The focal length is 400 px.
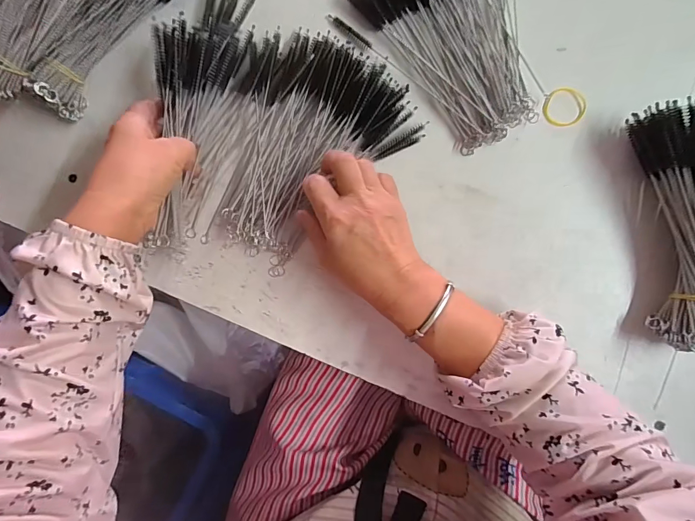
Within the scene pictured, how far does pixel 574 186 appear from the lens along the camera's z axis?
373 mm

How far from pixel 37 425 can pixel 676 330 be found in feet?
1.539

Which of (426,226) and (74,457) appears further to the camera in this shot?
(426,226)

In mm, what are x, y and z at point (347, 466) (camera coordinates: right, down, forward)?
(0, 204, 391)

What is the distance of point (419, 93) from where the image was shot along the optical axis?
37.4 centimetres

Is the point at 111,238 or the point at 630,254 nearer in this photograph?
the point at 111,238

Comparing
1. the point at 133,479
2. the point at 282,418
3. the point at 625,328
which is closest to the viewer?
the point at 625,328

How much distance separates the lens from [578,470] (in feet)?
0.809

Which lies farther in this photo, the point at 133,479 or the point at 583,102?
the point at 133,479

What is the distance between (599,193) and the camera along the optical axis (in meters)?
0.372

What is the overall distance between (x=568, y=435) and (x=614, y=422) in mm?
30

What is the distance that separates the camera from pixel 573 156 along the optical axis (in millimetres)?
371

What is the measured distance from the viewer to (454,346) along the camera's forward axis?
0.290 metres

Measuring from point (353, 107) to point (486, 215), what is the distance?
0.159 metres

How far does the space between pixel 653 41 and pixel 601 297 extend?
0.241m

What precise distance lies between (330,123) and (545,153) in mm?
203

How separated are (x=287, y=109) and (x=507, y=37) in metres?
0.213

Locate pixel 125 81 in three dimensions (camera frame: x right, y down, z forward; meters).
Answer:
(-0.218, -0.176, 0.389)

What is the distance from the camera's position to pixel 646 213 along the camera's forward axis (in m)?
0.363

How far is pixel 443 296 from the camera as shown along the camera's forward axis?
0.990 ft

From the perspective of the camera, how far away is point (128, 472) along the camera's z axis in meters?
0.712

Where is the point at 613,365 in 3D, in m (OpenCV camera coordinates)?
(0.238, 0.094, 0.355)

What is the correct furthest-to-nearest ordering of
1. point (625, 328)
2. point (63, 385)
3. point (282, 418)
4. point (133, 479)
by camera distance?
point (133, 479) > point (282, 418) > point (625, 328) > point (63, 385)
